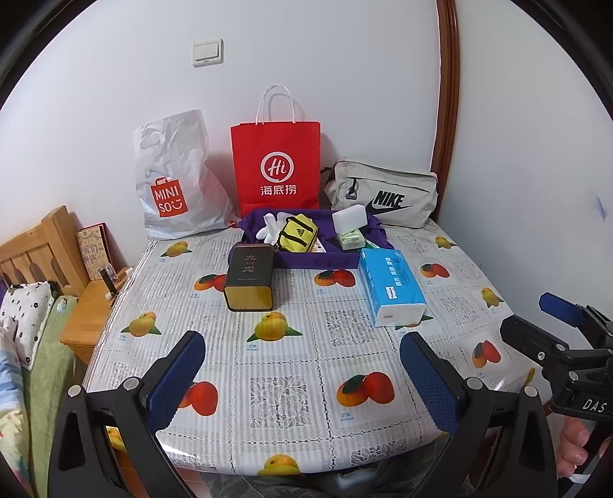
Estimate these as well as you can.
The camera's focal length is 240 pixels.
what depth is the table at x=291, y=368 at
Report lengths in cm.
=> 31.8 centimeters
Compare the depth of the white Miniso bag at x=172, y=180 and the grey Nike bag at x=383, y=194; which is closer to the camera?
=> the white Miniso bag
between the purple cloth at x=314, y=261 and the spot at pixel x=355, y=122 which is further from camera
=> the spot at pixel x=355, y=122
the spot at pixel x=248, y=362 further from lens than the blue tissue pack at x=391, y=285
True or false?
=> false
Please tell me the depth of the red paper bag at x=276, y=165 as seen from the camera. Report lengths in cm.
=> 56.8 centimeters
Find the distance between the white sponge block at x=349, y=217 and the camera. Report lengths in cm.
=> 54.2 centimeters
